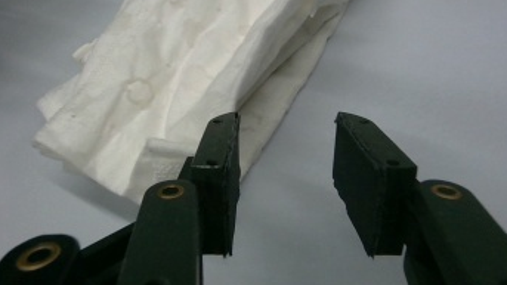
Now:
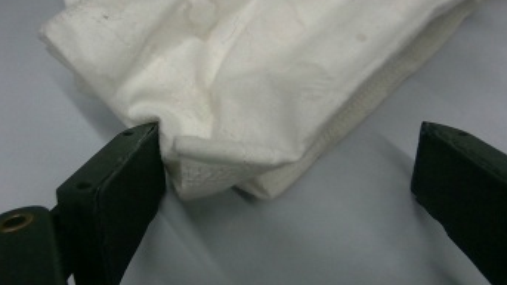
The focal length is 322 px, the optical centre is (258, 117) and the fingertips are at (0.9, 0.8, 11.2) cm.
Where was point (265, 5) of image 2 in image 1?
[184, 74]
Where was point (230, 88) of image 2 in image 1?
[172, 133]
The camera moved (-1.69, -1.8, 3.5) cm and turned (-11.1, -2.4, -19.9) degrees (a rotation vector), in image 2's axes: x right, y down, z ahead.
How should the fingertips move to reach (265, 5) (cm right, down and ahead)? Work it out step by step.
Match in image 1: (184, 74)
Lens distortion: small
Without the rotation = (184, 74) rotated by (11.1, 2.4, 19.9) degrees = (225, -12)
Shift in x = 225 - 265 = -40 px
Pixels from centre = 225 - 258 = -33 px
Depth = (focal length * move right - pixels from centre * move ahead) / shift = (322 * (-1.69) - (-33) * 3.5) / (-40) = (-544.18 - (-115.5)) / (-40) = -428.68 / (-40) = 10.7 cm
Right of the camera = (x - centre x) * depth / focal length = (265 - 258) * 10.7 / 322 = 0.2 cm
Down from the camera = (y - centre y) * depth / focal length = (5 - 117) * 10.7 / 322 = -3.7 cm
From the fingertips = (right, down, depth) - fingertips = (0.2, -3.7, 10.7) - (0.9, 0.8, 11.2) = (-0.7, -4.5, -0.5) cm
Between the fingers? no
